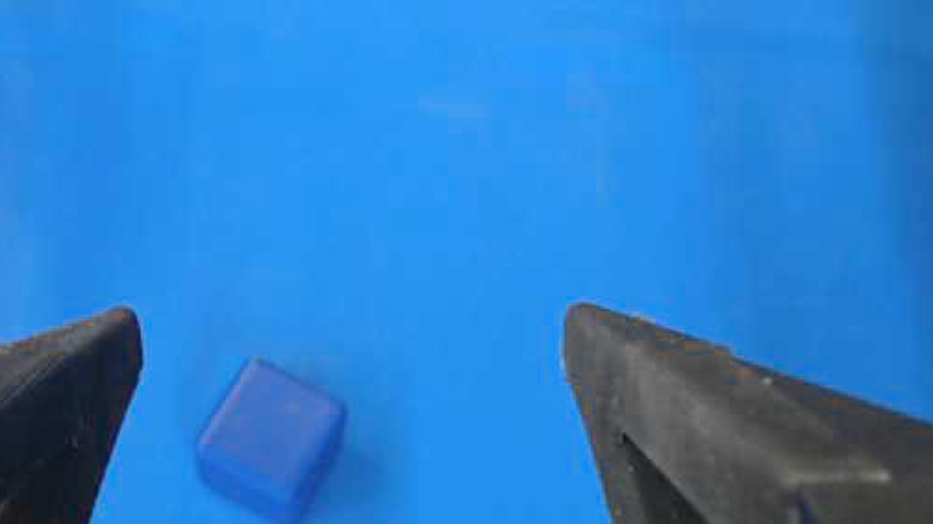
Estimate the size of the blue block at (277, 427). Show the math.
Real size ≈ 4.6 cm
Opposite edges: (238, 500), (301, 383)
Size in the image = √((301 − 238)² + (500 − 383)²) = 133 px
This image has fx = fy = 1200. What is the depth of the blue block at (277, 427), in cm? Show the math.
Distance = focal length × real size ÷ size in the image = 1200 × 4.6 ÷ 133 = 41.5 cm
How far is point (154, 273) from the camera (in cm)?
46.4
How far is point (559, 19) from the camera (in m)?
0.536
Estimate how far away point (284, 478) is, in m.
0.393
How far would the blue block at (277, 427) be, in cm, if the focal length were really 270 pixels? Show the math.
Distance = focal length × real size ÷ size in the image = 270 × 4.6 ÷ 133 = 9.3 cm
